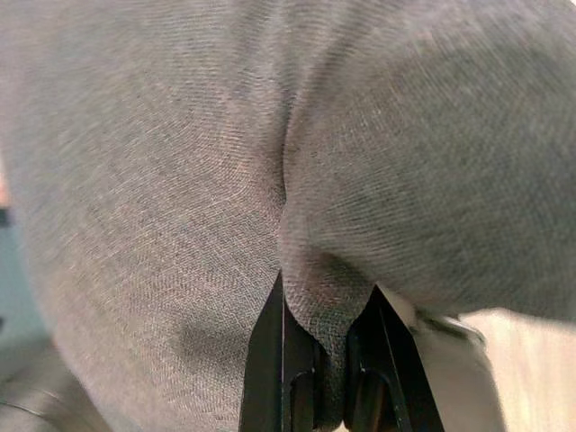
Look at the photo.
The camera sees the grey pillow at (271, 162) at a depth of 0.092 meters.
The camera's distance to the surface at (346, 105) comes out to 0.063 meters.
Out of the surface at (505, 73) and the surface at (196, 214), closest to the camera is the surface at (505, 73).
Taking the surface at (345, 213) as the reference, the surface at (34, 238) is farther away by 0.079 meters.
The surface at (374, 230) lies at roughly 0.059 meters from the camera.
